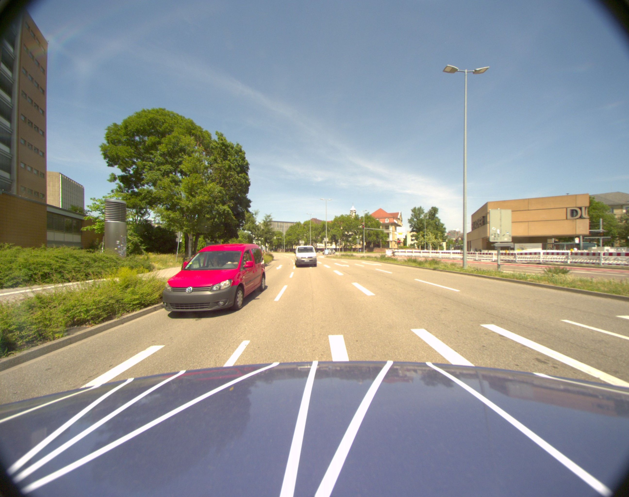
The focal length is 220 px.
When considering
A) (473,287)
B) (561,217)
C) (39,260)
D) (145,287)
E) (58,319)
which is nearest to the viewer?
(58,319)

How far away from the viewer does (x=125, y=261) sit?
12.6 meters

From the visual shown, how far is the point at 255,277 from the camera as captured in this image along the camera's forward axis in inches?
289

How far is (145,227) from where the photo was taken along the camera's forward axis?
106ft

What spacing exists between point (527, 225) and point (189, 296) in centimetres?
3721

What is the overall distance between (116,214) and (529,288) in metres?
19.9

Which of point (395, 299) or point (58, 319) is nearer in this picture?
point (58, 319)

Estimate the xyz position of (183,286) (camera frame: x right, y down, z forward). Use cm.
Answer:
(-307, 82, 511)

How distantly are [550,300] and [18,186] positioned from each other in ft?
189

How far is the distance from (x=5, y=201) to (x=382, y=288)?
23173 mm

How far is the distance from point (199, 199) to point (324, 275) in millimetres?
8158

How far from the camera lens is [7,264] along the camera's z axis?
28.2ft

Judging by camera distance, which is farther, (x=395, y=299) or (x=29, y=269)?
(x=29, y=269)

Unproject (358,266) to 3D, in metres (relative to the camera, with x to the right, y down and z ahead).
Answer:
(3.86, 1.39, 20.02)

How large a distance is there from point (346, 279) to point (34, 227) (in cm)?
2287

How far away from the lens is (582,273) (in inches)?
510

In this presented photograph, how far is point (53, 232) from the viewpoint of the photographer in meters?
18.6

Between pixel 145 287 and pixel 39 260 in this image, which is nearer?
pixel 145 287

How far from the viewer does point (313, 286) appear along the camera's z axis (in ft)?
33.4

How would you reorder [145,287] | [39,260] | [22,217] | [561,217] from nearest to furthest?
[145,287], [39,260], [22,217], [561,217]

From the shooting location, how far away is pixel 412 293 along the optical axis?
7957 millimetres

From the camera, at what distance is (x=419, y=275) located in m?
12.9

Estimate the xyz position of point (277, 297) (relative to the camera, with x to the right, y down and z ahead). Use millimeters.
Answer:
(-1395, 1663, 7959)
